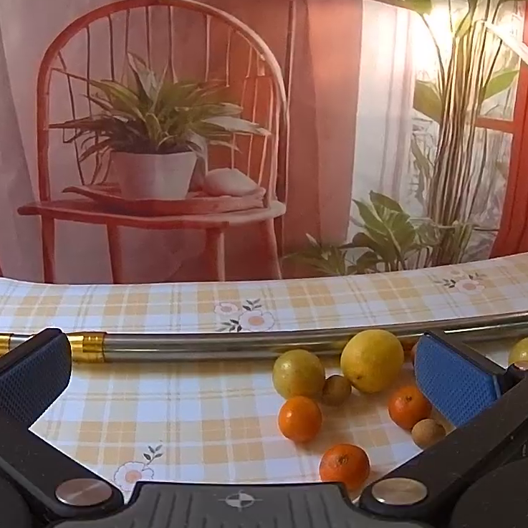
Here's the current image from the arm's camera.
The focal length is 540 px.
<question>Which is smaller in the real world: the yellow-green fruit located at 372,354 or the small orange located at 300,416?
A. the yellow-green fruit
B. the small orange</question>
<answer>B</answer>
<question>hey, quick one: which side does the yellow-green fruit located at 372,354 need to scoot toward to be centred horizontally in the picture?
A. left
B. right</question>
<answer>A</answer>
